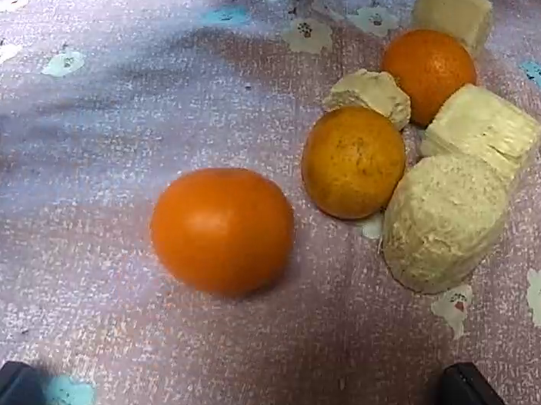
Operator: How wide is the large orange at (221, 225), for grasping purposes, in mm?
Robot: The large orange at (221, 225) is approximately 34 mm in width.
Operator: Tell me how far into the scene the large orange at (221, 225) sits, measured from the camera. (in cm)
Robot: The distance between the lens and the large orange at (221, 225) is 10.4 cm.
